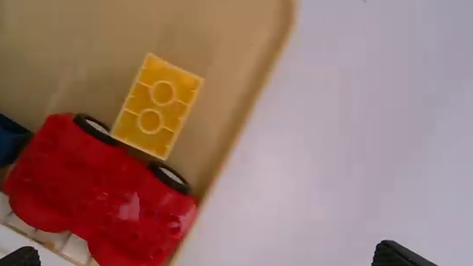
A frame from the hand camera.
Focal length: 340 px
Prompt: Could you tell me whether the small yellow brick would fit into a gap 20mm wide?
A. Yes
B. No
Response: B.

Prompt: How long is it, the small yellow brick?
A. 47mm
B. 74mm
Response: A.

Prompt: What distance separates the red vehicle at column 98, row 197 from the small yellow brick at column 156, row 107?
A. 13mm
B. 27mm
C. 6mm
D. 56mm
Response: D.

Prompt: How far into the scene is the red vehicle, counting from the camera?
A. 294mm
B. 178mm
C. 485mm
D. 801mm
Response: B.

